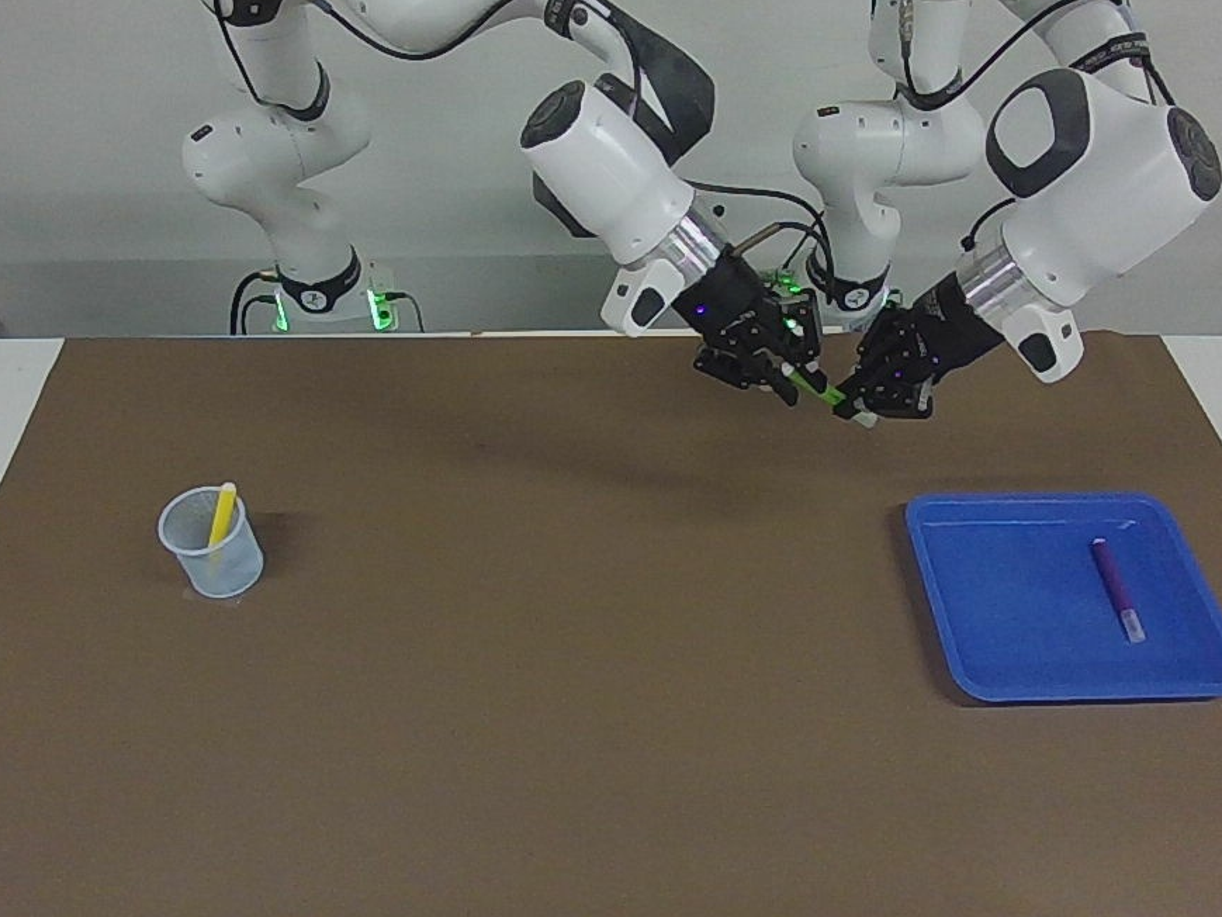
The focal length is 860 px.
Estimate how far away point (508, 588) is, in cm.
100.1
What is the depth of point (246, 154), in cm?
107.4
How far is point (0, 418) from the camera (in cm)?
113.0
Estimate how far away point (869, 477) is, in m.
1.101
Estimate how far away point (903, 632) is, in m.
0.975
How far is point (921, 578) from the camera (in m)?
0.999
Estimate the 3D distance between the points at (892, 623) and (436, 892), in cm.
56.5
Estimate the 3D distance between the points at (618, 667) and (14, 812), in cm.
61.4
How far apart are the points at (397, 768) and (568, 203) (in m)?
0.573
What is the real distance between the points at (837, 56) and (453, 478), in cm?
110.5
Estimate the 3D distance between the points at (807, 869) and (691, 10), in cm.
137.6
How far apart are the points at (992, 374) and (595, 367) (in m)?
0.556
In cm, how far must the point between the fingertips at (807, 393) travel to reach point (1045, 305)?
22.3
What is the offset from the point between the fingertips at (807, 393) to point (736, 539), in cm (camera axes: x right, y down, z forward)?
-3.6, 15.1, 20.6
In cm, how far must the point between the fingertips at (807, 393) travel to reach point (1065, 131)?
29.8
